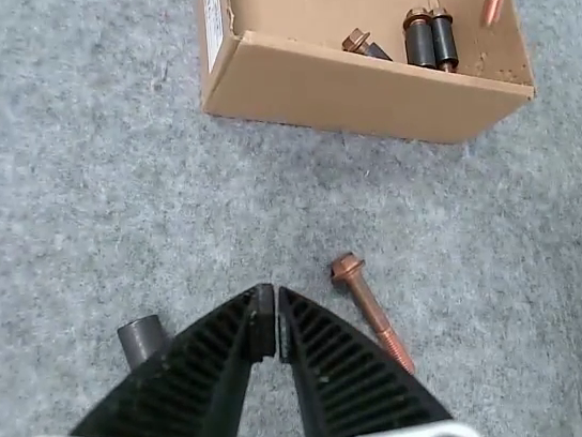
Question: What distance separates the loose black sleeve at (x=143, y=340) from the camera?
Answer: That's 21.5 cm.

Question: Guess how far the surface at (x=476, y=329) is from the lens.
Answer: It's about 29.0 cm away.

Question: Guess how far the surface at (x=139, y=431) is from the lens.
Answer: Roughly 8.2 cm.

